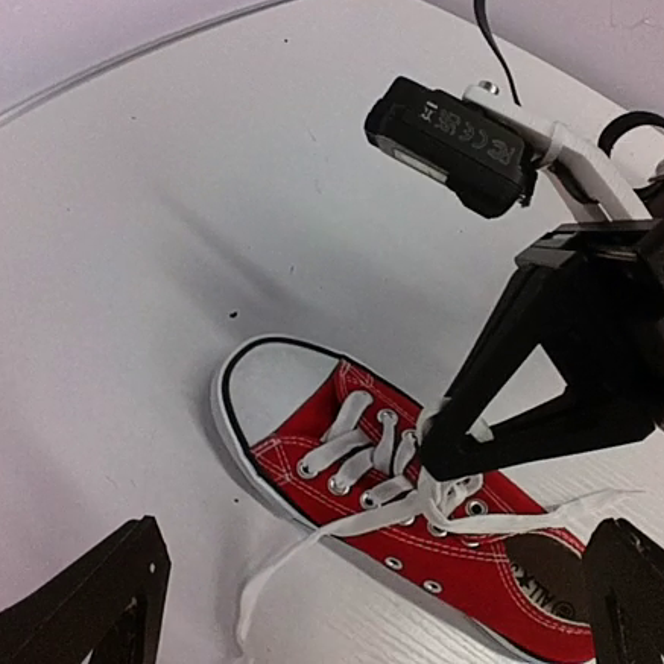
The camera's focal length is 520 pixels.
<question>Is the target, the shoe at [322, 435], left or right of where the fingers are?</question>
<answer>left</answer>
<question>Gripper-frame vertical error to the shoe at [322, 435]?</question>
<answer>0.078 m down</answer>
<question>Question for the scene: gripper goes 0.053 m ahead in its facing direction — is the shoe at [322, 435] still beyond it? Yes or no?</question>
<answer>yes</answer>
